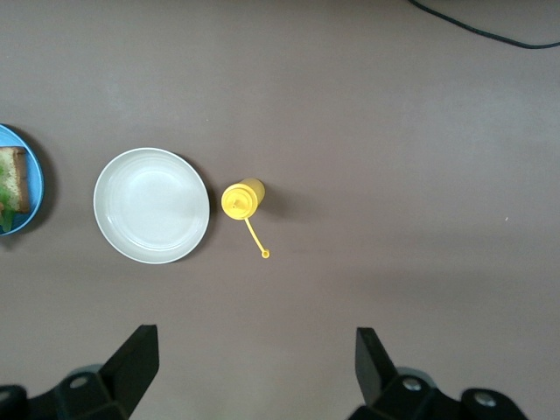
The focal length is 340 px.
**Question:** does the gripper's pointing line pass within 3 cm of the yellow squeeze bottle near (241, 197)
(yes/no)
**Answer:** No.

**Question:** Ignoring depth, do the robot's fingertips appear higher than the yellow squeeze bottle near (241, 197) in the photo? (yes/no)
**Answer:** No.

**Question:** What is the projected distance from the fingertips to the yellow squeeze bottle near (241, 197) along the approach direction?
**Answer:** 27.4 cm.

